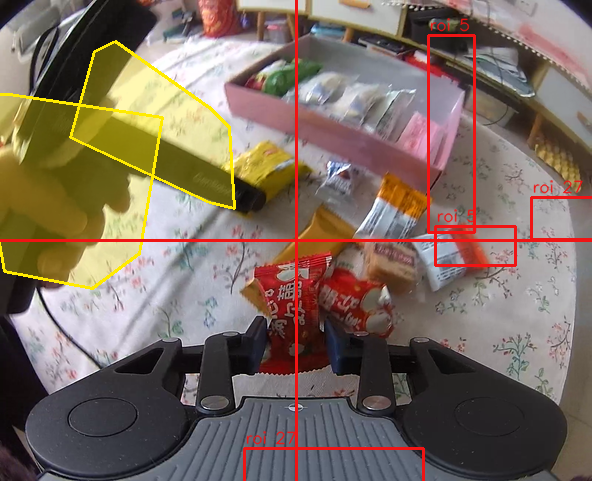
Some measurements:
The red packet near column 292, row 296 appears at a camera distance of 13 centimetres.
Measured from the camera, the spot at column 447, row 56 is 67 centimetres away.
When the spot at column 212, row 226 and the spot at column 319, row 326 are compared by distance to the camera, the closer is the spot at column 319, row 326.
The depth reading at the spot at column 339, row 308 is 18 centimetres.
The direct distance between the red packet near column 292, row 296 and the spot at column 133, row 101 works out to 43 centimetres.
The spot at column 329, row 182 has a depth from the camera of 23 centimetres.
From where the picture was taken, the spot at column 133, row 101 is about 34 centimetres away.
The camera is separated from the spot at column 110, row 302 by 21 centimetres.
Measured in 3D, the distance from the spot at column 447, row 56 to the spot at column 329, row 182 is 92 centimetres.
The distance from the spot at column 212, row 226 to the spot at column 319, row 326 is 15 centimetres.
